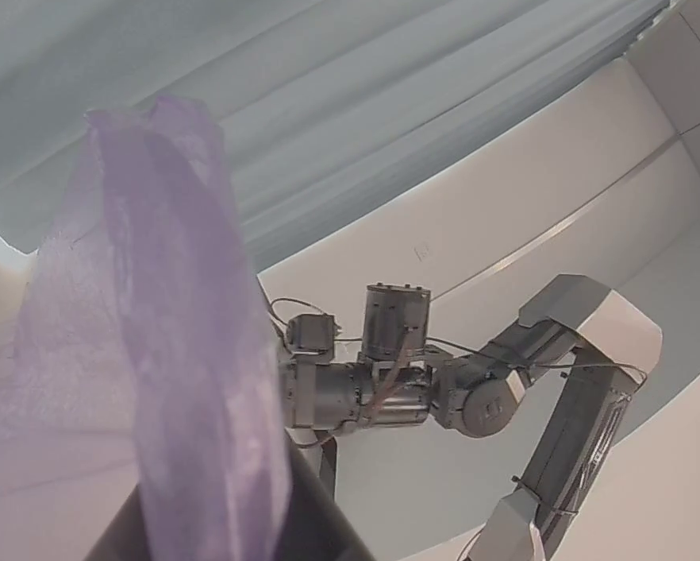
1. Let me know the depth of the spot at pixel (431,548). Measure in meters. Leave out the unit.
1.246
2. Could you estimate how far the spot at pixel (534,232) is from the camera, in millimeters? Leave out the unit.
2299
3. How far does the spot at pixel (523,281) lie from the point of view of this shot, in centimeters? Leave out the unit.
232.4
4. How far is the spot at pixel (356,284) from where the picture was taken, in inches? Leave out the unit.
91.3
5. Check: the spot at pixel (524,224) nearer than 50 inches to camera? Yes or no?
no
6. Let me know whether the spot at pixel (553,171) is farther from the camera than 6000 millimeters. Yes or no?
no
